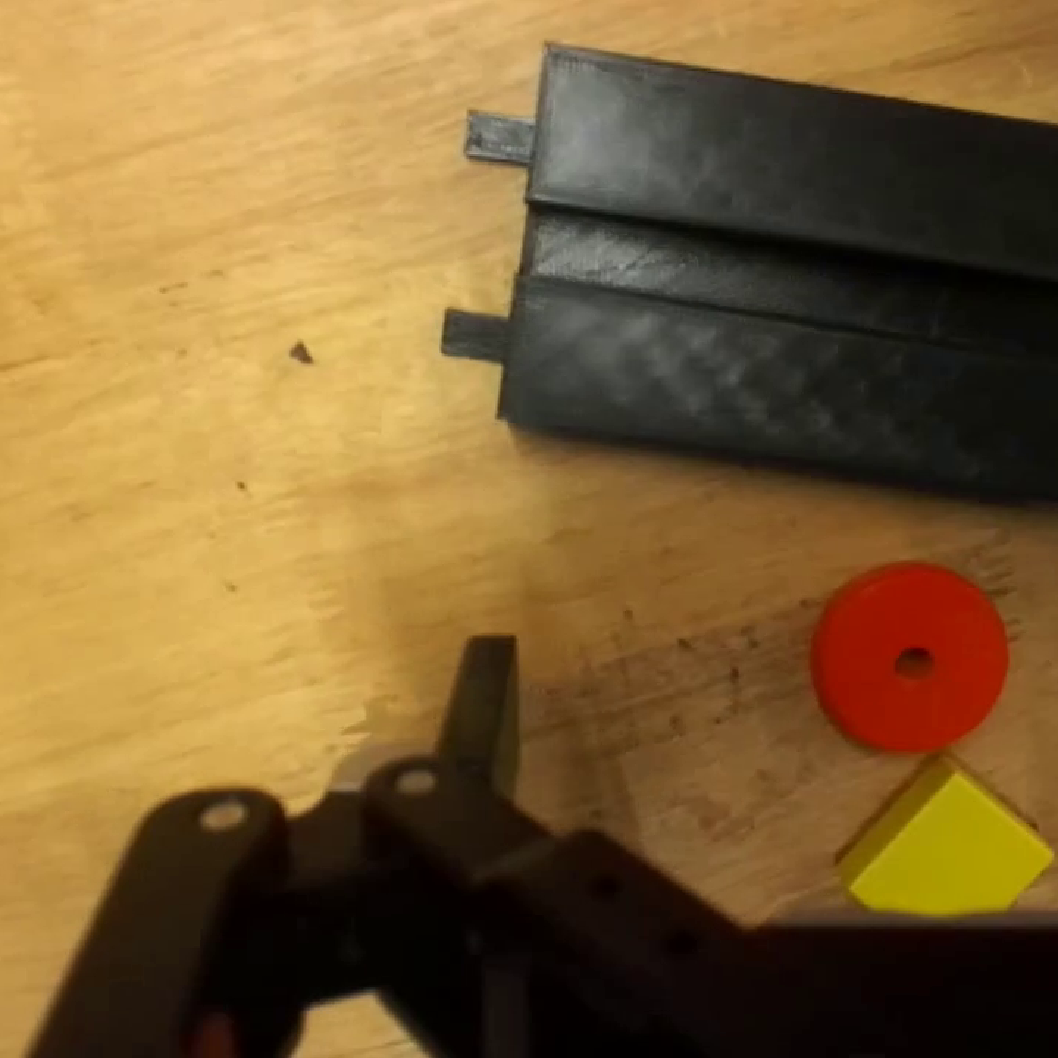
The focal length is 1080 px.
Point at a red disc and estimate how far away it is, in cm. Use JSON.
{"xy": [913, 634], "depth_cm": 20.1}
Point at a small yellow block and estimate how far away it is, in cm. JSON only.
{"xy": [945, 857], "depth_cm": 20.9}
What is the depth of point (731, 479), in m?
0.206
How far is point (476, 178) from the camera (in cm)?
19.5
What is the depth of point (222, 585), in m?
0.207
